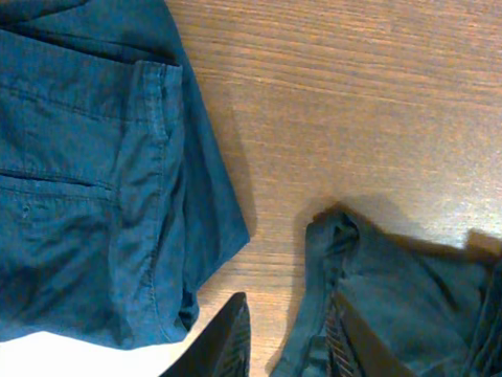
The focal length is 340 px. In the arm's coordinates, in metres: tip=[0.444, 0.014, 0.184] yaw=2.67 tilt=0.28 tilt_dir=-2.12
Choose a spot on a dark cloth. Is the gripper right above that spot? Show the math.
Dark cloth: at (99, 226)
Spot straight below the gripper: (284, 190)
Gap right in the picture ≈ -0.146 m
Gap up in the picture ≈ -0.028 m
Picture right, in the arm's axes = (cos(yaw), sin(yaw)) = (cos(2.67), sin(2.67)) = (-0.891, 0.454)
Picture up, in the arm's axes = (-sin(yaw), cos(yaw)) = (-0.454, -0.891)
Move = gap right · picture right + gap up · picture up = -0.146 · (-0.891, 0.454) + (-0.028) · (-0.454, -0.891) = (0.143, -0.041) m
Target = tip + move = (0.444, 0.014) + (0.143, -0.041) = (0.587, -0.027) m
Length of the move = √(0.143² + (-0.041)²) = 0.149 m
Lined up (within 0.02 m)? 0.149 ≥ 0.02, so no
